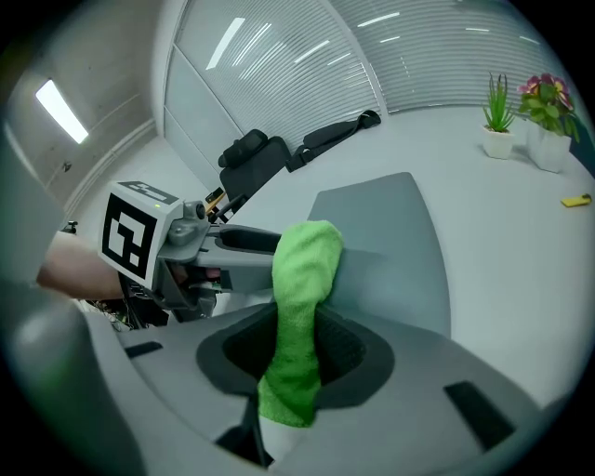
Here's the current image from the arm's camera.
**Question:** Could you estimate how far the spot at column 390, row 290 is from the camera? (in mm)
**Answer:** 88 mm

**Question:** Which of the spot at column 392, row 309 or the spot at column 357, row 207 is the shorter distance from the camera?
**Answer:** The spot at column 392, row 309

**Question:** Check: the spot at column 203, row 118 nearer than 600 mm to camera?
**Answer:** Nope

